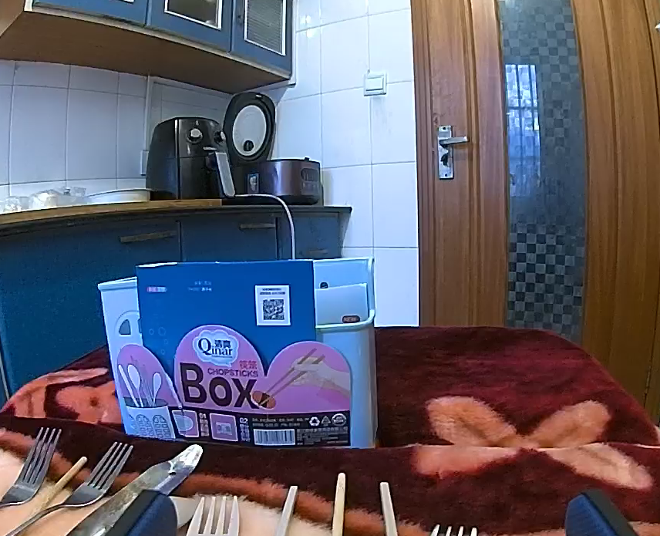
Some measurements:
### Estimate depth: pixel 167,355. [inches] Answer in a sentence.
The depth of pixel 167,355 is 11.3 in.

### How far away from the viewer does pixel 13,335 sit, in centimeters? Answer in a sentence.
Along the camera's viewing axis, pixel 13,335 is 67.9 cm out.

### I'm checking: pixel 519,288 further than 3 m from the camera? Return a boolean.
false

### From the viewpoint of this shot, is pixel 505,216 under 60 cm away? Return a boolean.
false

